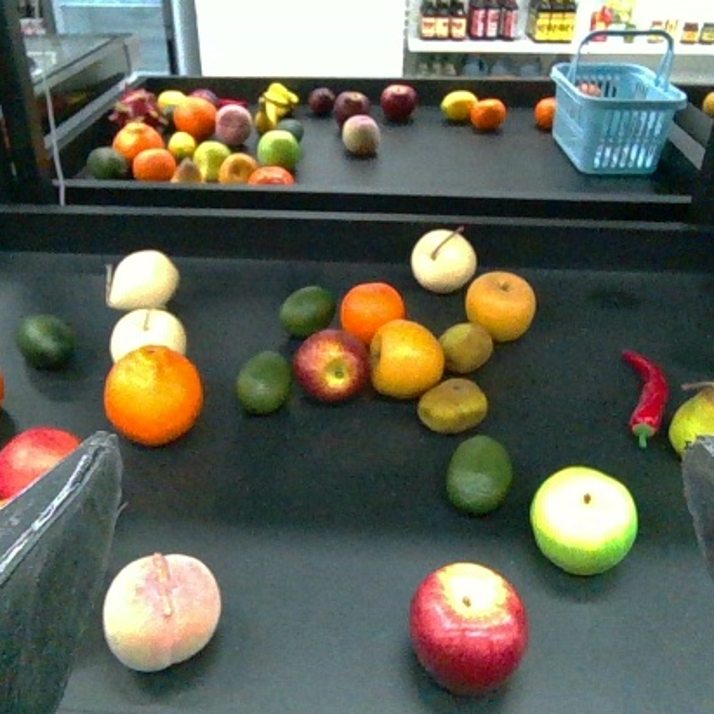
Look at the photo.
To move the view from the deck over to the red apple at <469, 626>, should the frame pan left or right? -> right
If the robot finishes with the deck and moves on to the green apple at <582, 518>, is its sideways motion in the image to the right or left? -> right
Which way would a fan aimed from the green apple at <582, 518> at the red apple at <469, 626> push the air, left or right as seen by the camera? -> left
